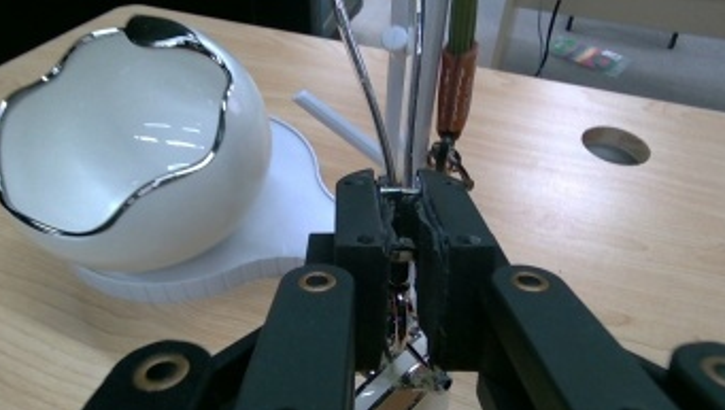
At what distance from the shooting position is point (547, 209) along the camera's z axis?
0.305 m

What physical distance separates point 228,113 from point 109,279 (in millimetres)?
117

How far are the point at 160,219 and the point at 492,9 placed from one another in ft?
7.391

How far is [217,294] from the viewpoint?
0.834 ft

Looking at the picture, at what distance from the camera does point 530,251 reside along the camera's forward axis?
0.279 m

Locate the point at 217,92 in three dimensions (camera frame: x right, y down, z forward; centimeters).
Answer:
(-7.9, -6.2, 24.9)

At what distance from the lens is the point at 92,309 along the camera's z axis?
247 mm

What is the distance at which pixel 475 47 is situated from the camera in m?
0.166

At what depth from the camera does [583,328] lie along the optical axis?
0.063 metres

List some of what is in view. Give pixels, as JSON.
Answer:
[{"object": "thin metal chain", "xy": [360, 66]}]

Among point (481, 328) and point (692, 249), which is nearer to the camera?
point (481, 328)

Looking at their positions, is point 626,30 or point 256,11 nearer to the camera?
point 256,11

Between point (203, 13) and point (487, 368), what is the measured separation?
1.401 metres

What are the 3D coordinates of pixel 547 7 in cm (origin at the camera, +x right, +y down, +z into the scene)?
(53.0, -56.7, 129.8)

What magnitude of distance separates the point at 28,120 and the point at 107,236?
10.1 centimetres

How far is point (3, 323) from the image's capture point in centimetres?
23.9

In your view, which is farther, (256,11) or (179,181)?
(256,11)

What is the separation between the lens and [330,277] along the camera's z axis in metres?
0.073
